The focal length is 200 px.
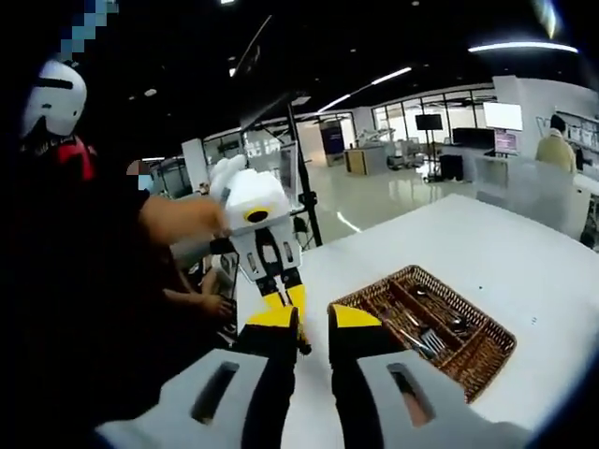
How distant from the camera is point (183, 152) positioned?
502.5cm

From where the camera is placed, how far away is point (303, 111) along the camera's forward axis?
219.24 inches

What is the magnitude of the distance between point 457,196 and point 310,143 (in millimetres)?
5844

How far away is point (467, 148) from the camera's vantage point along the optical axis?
3.01 meters

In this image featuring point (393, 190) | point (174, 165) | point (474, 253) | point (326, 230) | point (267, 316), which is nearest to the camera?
point (267, 316)

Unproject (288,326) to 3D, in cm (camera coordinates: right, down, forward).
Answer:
(-1.0, 4.9, 7.9)

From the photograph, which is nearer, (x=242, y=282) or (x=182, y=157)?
(x=242, y=282)

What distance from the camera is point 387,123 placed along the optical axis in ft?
18.20

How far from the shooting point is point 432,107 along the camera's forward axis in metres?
4.26

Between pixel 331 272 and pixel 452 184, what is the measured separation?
13.796ft

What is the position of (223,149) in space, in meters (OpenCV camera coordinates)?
(-2.777, -2.201, 5.591)

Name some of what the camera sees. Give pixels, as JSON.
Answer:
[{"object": "basket", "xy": [481, 369]}]

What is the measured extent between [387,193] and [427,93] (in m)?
3.76

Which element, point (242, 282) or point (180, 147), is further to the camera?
point (180, 147)

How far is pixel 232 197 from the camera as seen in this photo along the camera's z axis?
18.7cm

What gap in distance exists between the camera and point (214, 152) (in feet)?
18.27

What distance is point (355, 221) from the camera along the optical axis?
9.450 ft

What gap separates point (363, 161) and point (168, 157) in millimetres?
5818
